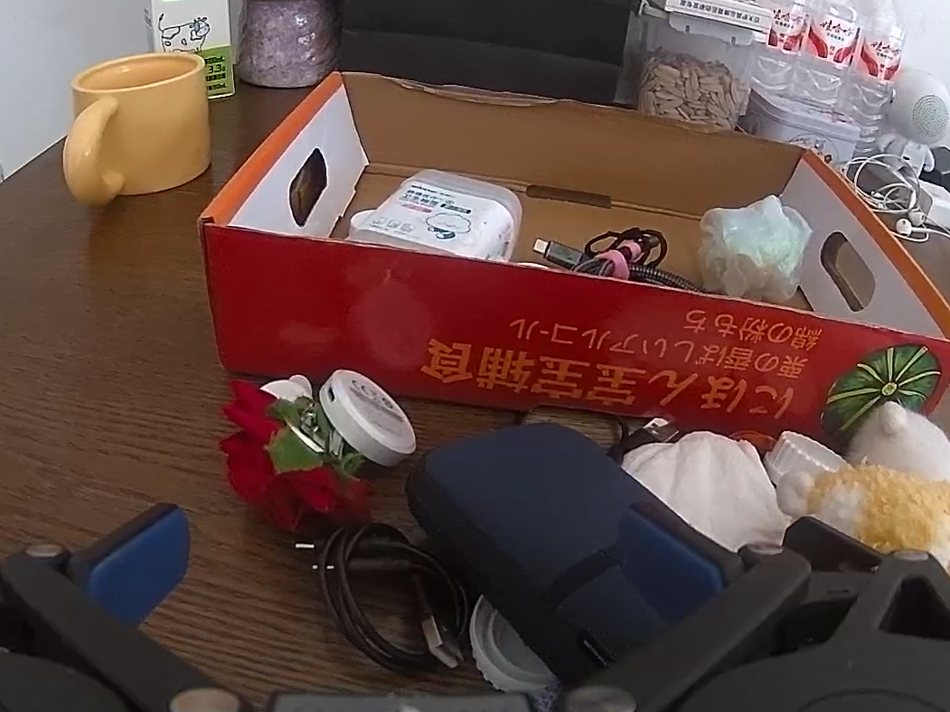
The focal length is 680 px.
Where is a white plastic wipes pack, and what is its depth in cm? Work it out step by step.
Position in the image: (437, 215)
Edge pixels: (380, 203), (520, 225)
Apparent size = sqrt((520 - 380)^2 + (225 - 203)^2) = 142 px
Actual size ≈ 7.0 cm
Depth = focal length * actual size / apparent size = 680 * 7.0 / 142 = 33.5 cm
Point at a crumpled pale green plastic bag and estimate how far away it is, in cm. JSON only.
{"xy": [753, 247], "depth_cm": 31.6}
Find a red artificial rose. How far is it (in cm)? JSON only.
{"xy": [292, 463], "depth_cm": 19.8}
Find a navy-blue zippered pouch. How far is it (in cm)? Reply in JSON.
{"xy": [536, 518], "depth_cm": 18.0}
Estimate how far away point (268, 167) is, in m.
0.295
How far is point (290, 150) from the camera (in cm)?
32.4
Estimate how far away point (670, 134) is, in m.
0.407
